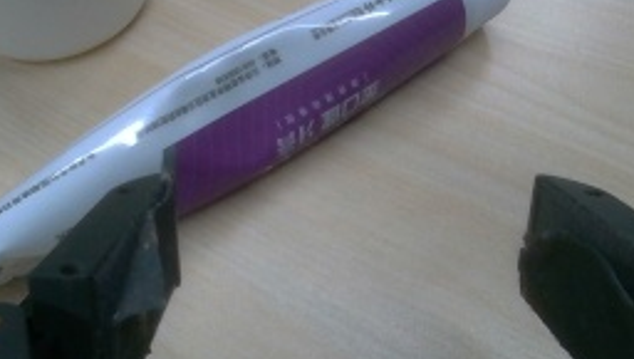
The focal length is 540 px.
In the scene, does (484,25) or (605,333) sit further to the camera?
(484,25)

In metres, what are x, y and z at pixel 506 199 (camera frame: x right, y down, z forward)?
(0.053, 0.006, 0.154)

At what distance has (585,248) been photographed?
0.257 ft

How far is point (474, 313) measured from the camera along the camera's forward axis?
0.136 m

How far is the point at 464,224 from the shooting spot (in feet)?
0.492

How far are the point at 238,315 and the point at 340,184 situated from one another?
4.8 centimetres

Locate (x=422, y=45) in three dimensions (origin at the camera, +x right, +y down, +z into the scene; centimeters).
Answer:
(3.2, -4.1, 16.4)

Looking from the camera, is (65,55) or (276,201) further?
(65,55)

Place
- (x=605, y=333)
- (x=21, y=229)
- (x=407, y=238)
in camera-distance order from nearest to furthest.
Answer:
(x=605, y=333) → (x=21, y=229) → (x=407, y=238)

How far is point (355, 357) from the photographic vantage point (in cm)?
13.1

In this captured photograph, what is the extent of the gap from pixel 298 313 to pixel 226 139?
49 mm

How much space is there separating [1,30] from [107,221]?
0.141 metres

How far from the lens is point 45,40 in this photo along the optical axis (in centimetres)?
18.4

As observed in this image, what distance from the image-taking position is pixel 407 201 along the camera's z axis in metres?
0.155

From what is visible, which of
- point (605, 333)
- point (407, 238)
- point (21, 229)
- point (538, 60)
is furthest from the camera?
point (538, 60)

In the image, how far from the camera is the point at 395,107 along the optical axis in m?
0.174

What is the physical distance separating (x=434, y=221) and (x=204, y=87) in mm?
73

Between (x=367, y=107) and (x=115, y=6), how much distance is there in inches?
3.91

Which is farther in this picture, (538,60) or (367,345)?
(538,60)

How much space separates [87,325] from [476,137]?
0.428ft

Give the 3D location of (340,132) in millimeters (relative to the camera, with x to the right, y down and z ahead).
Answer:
(7, -15, 170)

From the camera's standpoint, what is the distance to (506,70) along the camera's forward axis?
18.1 centimetres

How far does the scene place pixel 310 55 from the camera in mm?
151
